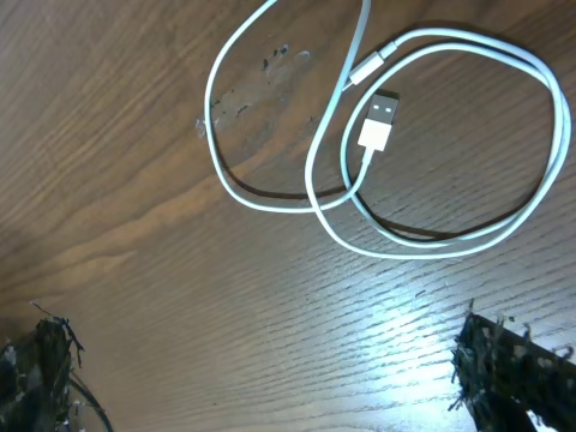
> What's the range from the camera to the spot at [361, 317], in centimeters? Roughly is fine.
23 centimeters, roughly.
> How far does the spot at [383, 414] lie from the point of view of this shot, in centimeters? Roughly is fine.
The depth is 25 centimeters.
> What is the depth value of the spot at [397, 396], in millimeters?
239 millimeters.
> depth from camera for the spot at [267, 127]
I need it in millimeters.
Its depth is about 222 millimeters.
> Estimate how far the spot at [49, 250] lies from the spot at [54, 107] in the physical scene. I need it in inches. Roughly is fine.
approx 5 inches
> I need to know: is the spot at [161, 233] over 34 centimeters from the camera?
No.
